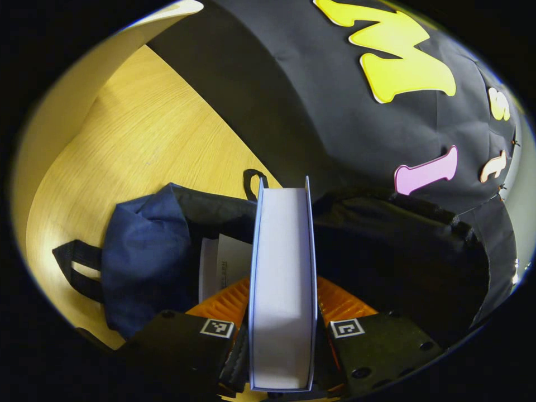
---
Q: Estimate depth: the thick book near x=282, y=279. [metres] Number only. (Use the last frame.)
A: 0.104
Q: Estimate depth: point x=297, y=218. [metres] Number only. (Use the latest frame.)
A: 0.129
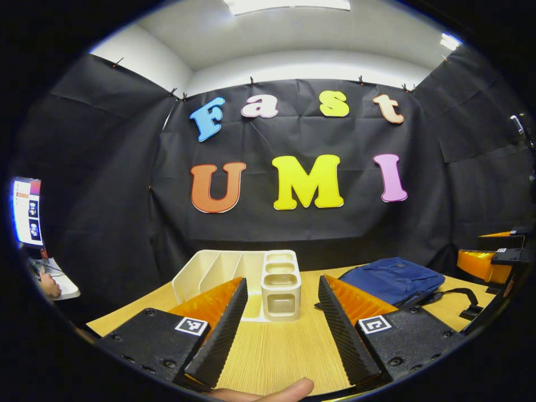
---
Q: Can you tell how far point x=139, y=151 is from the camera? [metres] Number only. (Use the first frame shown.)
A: 0.173
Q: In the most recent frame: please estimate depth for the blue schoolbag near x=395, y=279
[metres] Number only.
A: 0.408
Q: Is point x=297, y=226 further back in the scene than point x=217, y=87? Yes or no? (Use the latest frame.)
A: No.
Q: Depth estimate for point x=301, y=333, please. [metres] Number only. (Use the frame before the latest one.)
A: 0.079
